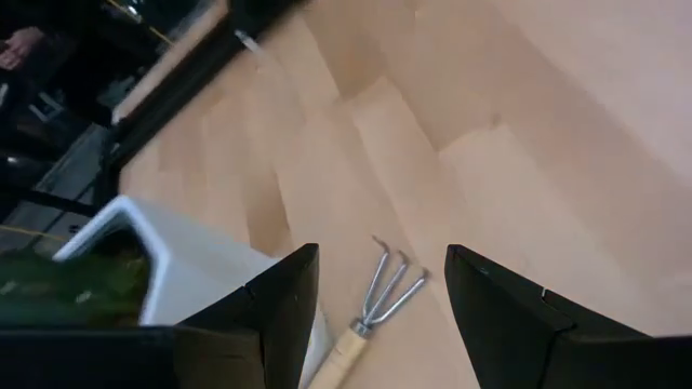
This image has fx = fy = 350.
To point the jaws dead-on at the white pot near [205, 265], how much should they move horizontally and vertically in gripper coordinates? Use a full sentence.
The alignment correction needed for the white pot near [205, 265] in the gripper's frame is 8.4 cm left and 3.9 cm down.
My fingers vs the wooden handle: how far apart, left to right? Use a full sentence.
To line the gripper up with the wooden handle, it needs to move 2.2 cm left.
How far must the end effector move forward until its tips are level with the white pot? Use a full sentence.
The axial distance from the jaws to the white pot is 6.1 cm.
